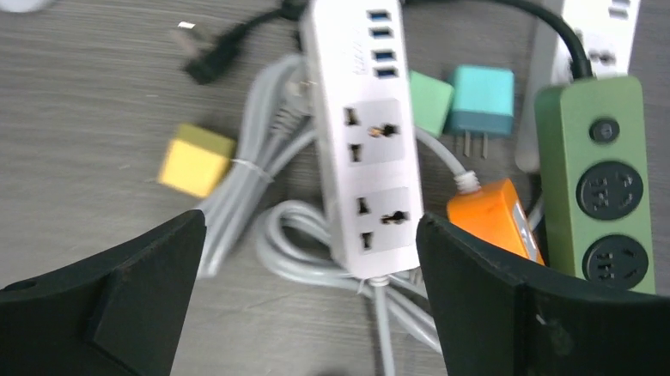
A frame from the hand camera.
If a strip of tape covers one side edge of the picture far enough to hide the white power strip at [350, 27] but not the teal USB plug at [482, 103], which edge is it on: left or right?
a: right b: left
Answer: b
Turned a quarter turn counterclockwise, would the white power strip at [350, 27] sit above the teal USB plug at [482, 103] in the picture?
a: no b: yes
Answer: a
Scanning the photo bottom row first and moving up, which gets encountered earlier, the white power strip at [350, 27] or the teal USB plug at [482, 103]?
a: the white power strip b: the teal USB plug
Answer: b
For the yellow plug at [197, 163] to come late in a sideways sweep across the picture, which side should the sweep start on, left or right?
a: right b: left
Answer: a
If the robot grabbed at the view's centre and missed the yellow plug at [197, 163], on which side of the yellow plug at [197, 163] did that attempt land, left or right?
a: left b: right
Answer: b
